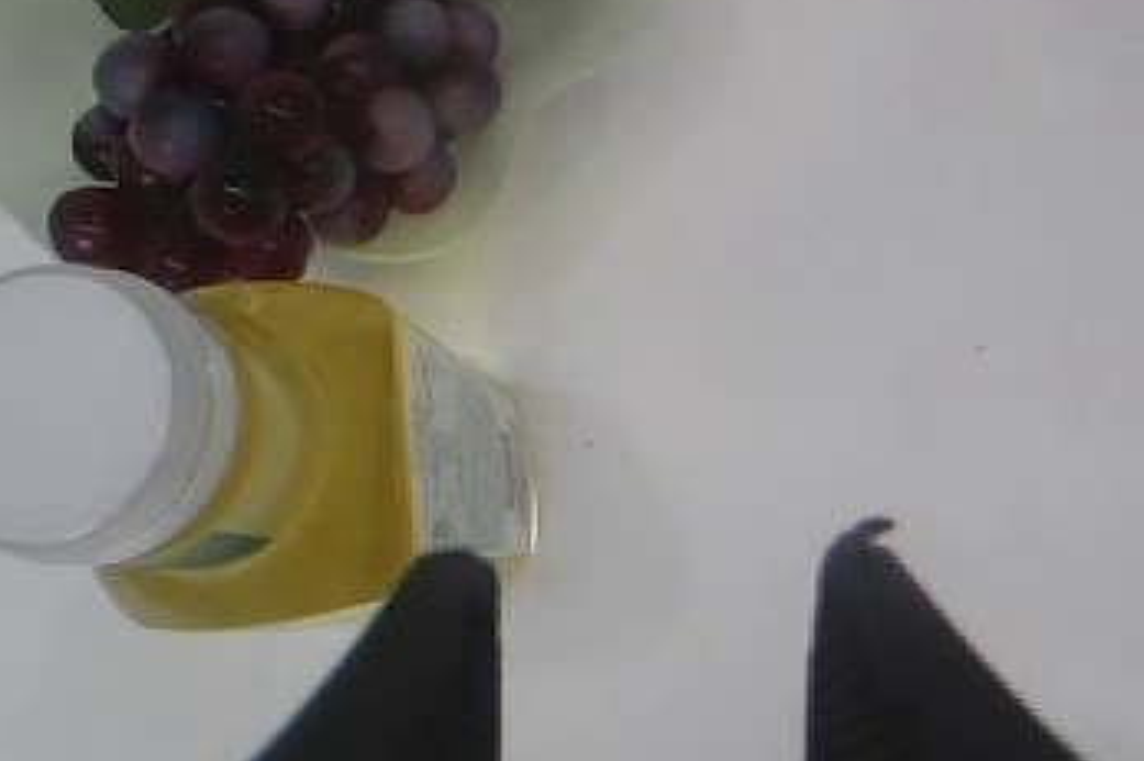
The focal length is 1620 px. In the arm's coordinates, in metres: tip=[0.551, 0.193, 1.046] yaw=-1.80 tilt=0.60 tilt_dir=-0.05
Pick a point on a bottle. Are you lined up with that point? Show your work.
Bottle: at (192, 462)
Spot straight below the gripper: (771, 623)
Offset right in the picture ≈ -0.072 m
Offset up in the picture ≈ 0.023 m
Picture right, in the arm's axes = (cos(yaw), sin(yaw)) = (cos(-1.80), sin(-1.80)) = (-0.227, -0.974)
Picture up, in the arm's axes = (-sin(yaw), cos(yaw)) = (0.974, -0.227)
Move = offset right × picture right + offset up × picture up = -0.072 × (-0.227, -0.974) + 0.023 × (0.974, -0.227) = (0.039, 0.065) m
New position = tip + move = (0.551, 0.193) + (0.039, 0.065) = (0.590, 0.258) m
Length of the move = √(0.039² + 0.065²) = 0.076 m
Lined up (within 0.02 m)? 0.076 ≥ 0.02, so no
